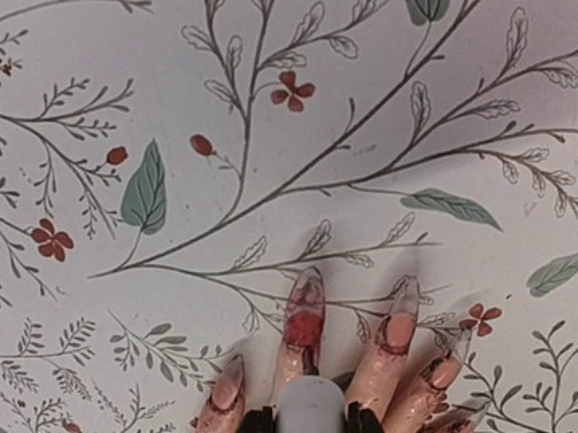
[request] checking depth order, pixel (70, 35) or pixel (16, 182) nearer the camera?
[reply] pixel (70, 35)
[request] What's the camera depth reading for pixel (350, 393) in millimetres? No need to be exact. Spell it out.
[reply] one hundred fifty-one millimetres
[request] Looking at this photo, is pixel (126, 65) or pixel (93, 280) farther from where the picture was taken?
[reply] pixel (93, 280)
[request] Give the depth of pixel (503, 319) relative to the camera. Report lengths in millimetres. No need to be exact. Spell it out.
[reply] one hundred fifty-one millimetres
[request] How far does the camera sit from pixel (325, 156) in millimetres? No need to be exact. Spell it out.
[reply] one hundred thirty-six millimetres
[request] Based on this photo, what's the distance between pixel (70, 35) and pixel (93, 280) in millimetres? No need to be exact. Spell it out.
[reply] ninety-one millimetres
